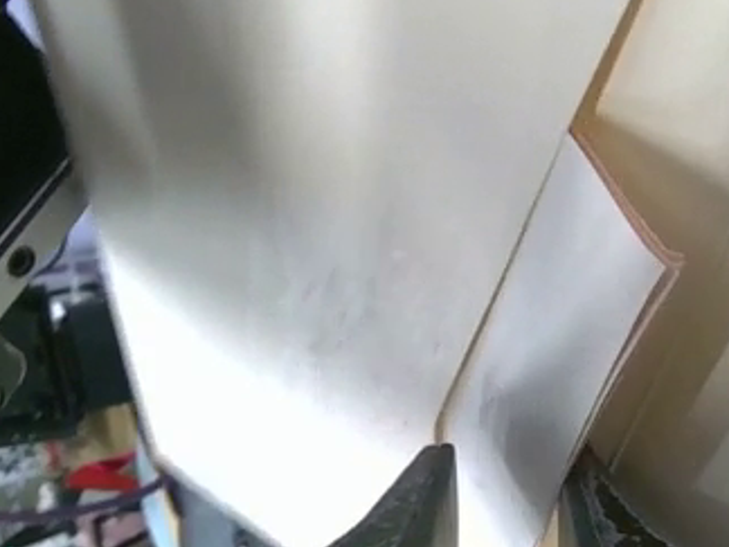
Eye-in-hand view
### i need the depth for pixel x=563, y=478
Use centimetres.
Approx. 12.5 centimetres

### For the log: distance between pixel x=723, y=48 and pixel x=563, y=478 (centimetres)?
Approx. 6.1 centimetres

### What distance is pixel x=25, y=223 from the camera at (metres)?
Approx. 0.183 metres

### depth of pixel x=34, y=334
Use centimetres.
Approx. 54.9 centimetres

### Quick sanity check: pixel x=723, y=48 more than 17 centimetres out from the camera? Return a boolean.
False

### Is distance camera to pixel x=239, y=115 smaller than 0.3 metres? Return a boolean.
True

